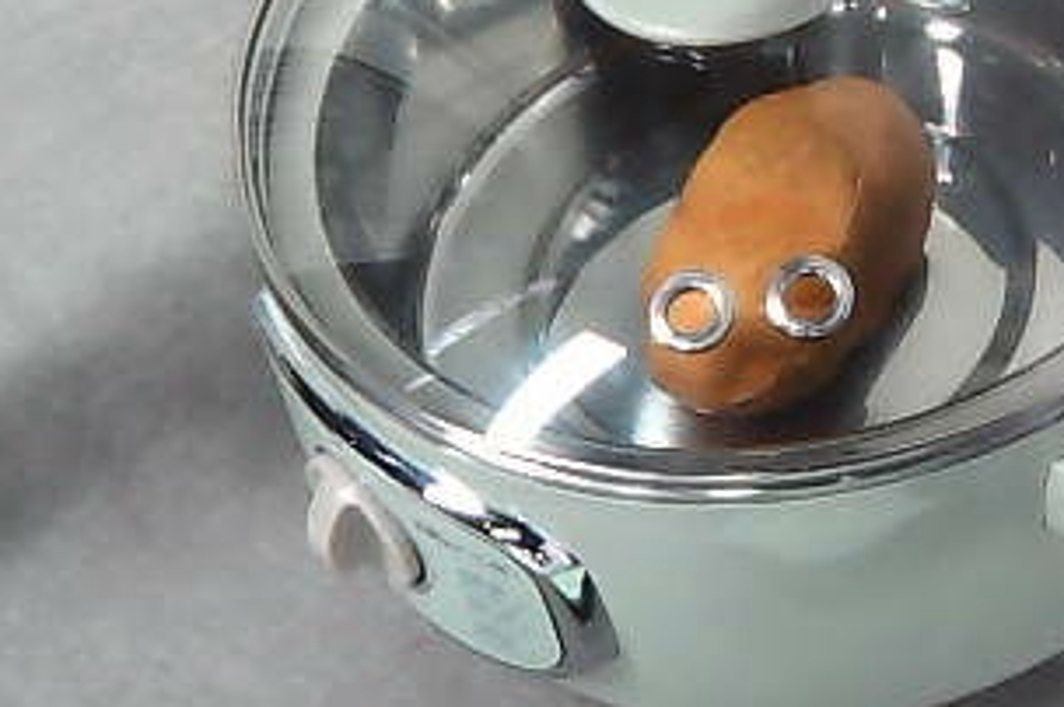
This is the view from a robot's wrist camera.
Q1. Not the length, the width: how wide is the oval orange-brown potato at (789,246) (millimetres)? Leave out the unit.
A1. 61

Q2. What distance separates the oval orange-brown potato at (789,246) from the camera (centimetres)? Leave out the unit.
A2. 37

